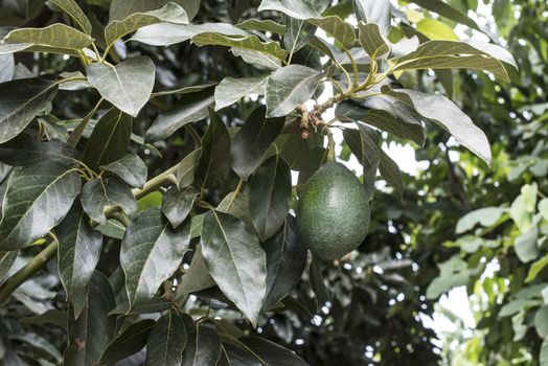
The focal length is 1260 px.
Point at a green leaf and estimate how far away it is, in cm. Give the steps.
Position in the image: (458, 56)
Opposite edges: (398, 59), (515, 61)
Span in pixels = √((515 − 398)² + (61 − 59)²) = 117 px
Real span ≈ 12.1 cm
Depth = focal length × real span / span in pixels = 1260 × 12.1 / 117 = 130.3 cm
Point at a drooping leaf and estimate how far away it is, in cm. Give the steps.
Position in the image: (235, 261)
Opposite edges: (212, 210), (256, 321)
Span in pixels = √((256 − 212)² + (321 − 210)²) = 119 px
Real span ≈ 12.8 cm
Depth = focal length × real span / span in pixels = 1260 × 12.8 / 119 = 135.5 cm
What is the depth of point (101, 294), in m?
1.513
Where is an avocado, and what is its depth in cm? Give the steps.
Position in the image: (333, 212)
Opposite edges: (329, 258), (336, 163)
Span in pixels = √((336 − 329)² + (258 − 163)²) = 95 px
Real span ≈ 10.6 cm
Depth = focal length × real span / span in pixels = 1260 × 10.6 / 95 = 140.6 cm
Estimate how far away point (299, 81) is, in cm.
133.0
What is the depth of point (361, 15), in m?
1.429
